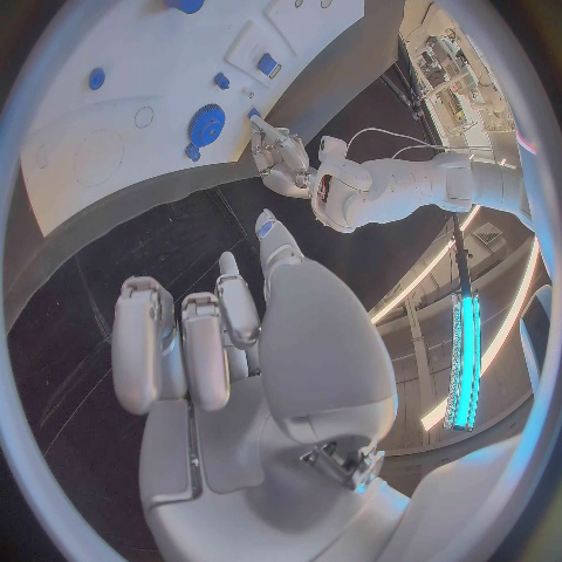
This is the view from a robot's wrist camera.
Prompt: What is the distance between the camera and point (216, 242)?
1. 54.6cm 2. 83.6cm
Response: 2

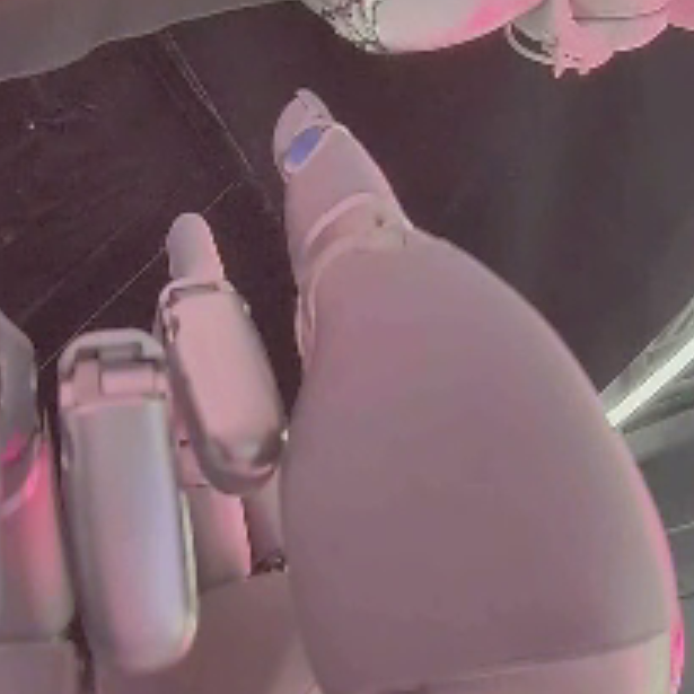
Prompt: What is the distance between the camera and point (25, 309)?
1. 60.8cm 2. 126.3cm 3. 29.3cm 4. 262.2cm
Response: 1

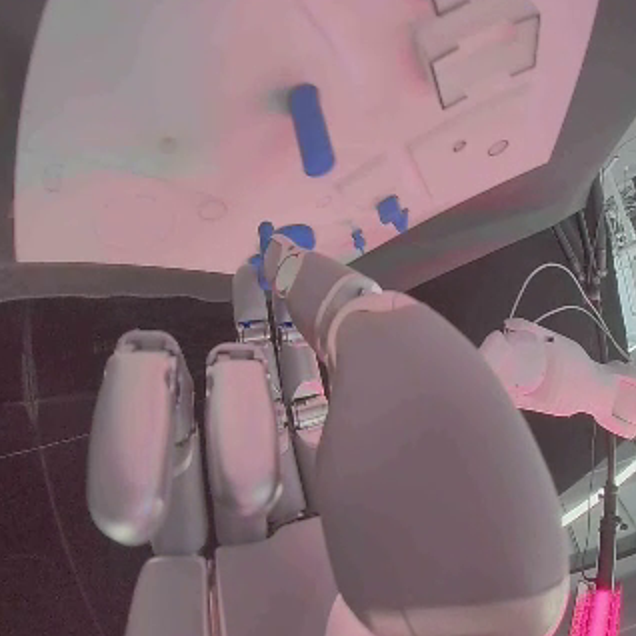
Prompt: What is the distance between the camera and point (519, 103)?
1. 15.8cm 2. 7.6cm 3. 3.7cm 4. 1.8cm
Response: 1

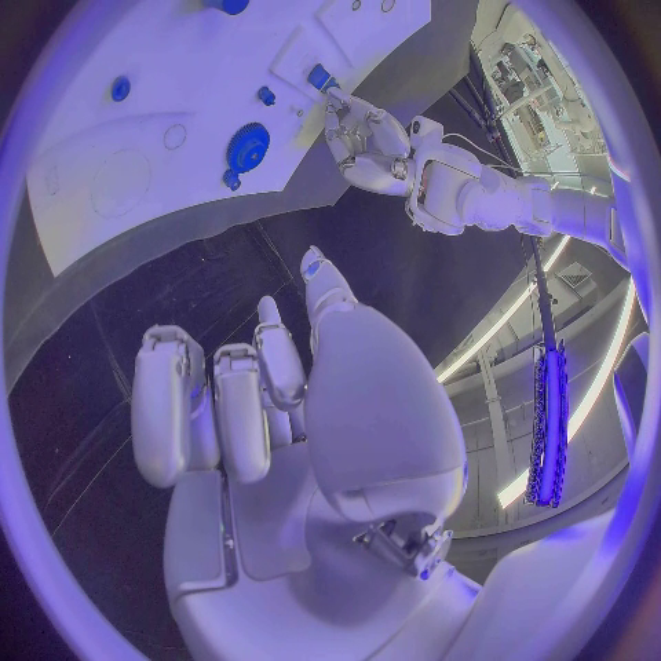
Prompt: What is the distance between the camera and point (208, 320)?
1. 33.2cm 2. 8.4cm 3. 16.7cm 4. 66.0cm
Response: 4

